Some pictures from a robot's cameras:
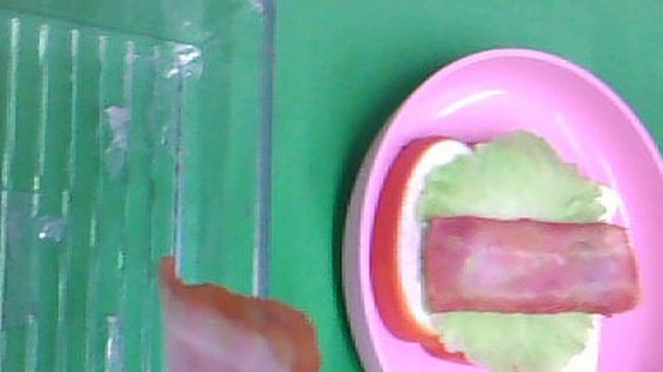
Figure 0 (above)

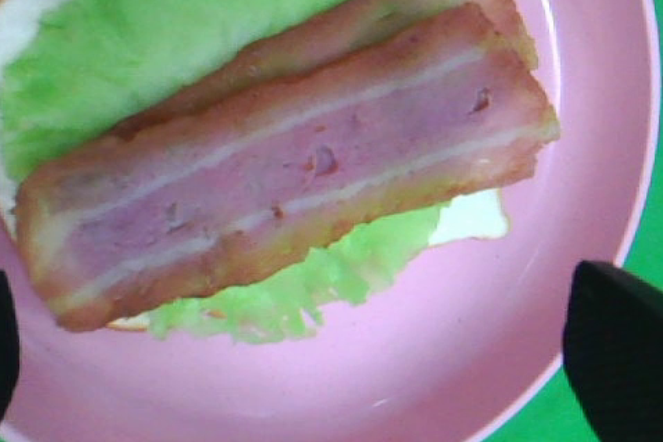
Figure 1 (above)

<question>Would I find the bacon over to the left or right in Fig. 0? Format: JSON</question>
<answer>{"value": "right"}</answer>
